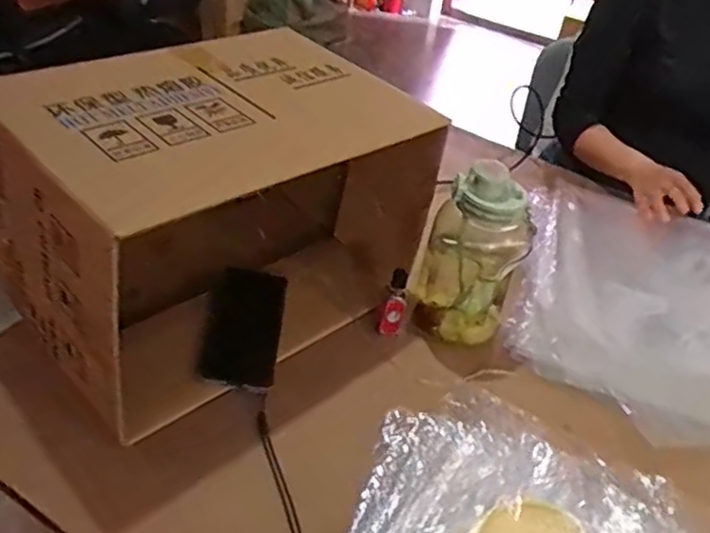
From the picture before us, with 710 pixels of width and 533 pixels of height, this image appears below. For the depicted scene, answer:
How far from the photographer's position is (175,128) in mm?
607

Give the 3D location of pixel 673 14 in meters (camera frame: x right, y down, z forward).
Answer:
(0.508, -0.401, 1.068)

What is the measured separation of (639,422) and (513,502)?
0.212 m

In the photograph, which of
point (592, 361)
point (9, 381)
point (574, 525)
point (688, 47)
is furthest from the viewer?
point (688, 47)

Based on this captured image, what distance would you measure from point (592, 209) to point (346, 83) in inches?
18.13

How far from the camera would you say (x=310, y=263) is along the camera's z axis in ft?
2.796

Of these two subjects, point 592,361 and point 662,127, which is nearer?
point 592,361

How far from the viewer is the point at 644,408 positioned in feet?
2.416

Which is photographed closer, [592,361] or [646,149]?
[592,361]

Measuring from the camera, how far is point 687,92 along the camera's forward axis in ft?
3.728

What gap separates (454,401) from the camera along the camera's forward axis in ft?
2.368

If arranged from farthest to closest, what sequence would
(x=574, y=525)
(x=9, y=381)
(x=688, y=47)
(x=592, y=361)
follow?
(x=688, y=47)
(x=592, y=361)
(x=9, y=381)
(x=574, y=525)

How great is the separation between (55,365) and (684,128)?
1.062 m

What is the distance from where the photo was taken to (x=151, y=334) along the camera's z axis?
28.01 inches

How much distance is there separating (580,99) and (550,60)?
37.2 centimetres

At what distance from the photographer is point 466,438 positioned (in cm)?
66.2

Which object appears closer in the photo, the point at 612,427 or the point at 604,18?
the point at 612,427

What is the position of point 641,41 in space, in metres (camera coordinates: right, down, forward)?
(0.470, -0.369, 1.102)

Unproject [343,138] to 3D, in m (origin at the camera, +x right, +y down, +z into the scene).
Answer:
(-0.015, -0.172, 0.905)

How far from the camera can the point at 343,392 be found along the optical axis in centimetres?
71.3

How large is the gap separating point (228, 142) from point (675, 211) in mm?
715

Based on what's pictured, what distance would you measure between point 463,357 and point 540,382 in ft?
0.302

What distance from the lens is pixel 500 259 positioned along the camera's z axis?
73.3cm
